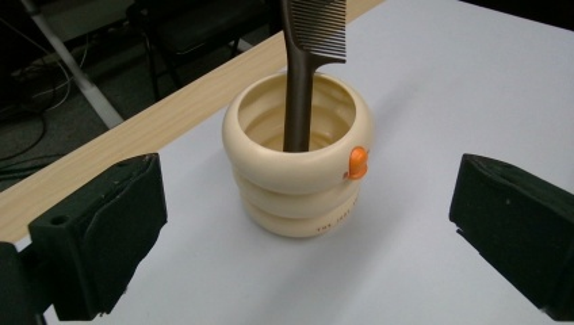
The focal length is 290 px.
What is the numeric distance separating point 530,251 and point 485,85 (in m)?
0.35

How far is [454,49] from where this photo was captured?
0.40 metres

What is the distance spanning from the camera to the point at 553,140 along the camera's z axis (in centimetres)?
29.3

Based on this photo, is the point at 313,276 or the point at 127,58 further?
the point at 127,58

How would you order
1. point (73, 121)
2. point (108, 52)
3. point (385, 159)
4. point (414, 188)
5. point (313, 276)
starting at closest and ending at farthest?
point (313, 276)
point (414, 188)
point (385, 159)
point (73, 121)
point (108, 52)

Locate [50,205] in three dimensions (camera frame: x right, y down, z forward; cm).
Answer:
(-24.3, 4.4, 29.9)

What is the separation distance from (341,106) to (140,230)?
0.18m

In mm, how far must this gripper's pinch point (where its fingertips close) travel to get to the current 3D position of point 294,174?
60

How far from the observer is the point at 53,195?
0.31m

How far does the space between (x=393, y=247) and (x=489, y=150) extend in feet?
0.49

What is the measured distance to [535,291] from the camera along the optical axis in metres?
0.07

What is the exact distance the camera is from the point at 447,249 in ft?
0.75

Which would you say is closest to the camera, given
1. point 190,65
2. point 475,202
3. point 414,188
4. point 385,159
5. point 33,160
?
point 475,202

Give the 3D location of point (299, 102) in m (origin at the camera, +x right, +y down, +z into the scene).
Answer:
(0.009, -0.042, 0.203)

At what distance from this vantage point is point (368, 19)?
0.45 m

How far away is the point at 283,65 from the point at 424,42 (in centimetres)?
19.9

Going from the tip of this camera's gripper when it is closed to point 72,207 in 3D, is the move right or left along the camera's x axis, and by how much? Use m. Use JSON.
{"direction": "left", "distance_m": 0.055}

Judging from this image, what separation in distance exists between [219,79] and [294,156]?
0.937 ft

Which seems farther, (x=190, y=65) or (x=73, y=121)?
(x=190, y=65)

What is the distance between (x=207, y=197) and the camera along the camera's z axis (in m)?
0.27

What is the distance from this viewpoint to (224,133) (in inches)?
7.59

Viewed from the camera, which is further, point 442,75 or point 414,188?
point 442,75

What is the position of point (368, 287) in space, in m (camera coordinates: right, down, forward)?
(0.060, 0.092, 0.215)

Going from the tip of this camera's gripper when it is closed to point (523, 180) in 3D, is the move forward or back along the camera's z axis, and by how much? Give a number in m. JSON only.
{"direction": "back", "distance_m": 0.038}

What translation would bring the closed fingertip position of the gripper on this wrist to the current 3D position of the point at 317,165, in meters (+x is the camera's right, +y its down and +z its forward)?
(0.008, 0.000, 0.058)

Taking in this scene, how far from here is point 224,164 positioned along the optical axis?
0.29 metres

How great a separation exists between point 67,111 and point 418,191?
5.277ft
